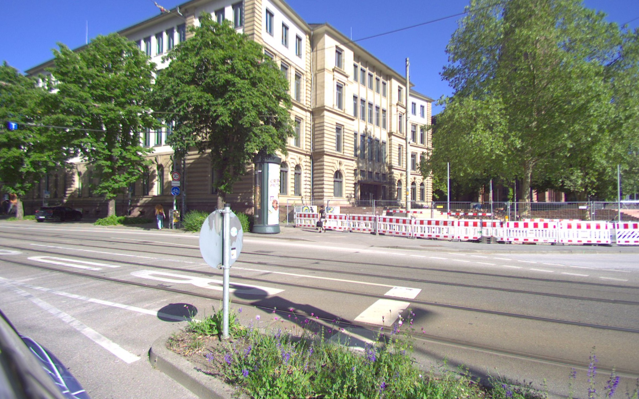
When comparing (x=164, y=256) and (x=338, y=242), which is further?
(x=338, y=242)

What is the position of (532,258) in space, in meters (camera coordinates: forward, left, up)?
(10.59, -6.95, -1.85)

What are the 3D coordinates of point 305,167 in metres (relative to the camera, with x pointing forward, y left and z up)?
(33.76, 0.94, 3.07)

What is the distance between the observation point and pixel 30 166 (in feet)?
107

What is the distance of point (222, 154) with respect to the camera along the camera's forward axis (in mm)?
20313

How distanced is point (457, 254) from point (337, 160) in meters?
24.6

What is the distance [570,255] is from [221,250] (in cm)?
1234

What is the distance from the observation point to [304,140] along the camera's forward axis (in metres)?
33.9

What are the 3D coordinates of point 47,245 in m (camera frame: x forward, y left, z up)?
(13.10, 10.55, -1.82)

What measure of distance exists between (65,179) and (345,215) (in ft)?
122

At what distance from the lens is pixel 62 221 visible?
32425 mm

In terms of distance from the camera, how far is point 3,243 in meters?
14.0

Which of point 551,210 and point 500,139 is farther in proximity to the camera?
point 551,210

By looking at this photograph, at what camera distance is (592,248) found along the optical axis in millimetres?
13263

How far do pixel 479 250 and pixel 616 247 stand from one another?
22.2 ft

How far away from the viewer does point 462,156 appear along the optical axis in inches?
1048

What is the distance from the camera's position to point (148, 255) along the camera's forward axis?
1018cm

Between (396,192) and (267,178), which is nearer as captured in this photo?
(267,178)

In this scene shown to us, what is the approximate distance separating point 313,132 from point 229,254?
2545 centimetres

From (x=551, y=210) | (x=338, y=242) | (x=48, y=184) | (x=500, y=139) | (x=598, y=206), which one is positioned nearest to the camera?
(x=338, y=242)

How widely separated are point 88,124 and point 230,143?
14392mm

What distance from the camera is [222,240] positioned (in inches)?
644

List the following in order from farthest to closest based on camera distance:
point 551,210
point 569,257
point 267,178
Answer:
1. point 551,210
2. point 267,178
3. point 569,257
